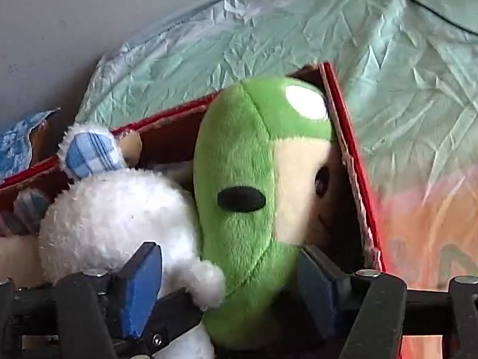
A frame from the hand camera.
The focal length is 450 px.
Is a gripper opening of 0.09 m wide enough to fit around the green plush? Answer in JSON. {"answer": true}
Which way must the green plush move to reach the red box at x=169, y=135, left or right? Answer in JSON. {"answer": "left"}
